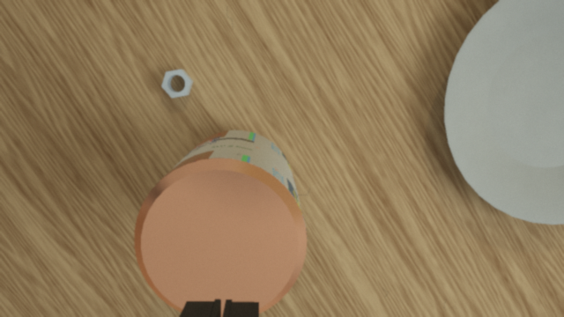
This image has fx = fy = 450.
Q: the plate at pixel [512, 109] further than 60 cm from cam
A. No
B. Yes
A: A.
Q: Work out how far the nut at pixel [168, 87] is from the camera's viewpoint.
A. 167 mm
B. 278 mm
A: B.
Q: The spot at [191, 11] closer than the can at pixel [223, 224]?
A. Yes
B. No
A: B.
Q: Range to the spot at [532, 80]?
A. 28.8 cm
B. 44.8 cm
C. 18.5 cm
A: A.
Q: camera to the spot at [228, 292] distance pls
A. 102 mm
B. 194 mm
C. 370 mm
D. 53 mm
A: B.
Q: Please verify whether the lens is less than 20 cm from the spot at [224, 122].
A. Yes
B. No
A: B.
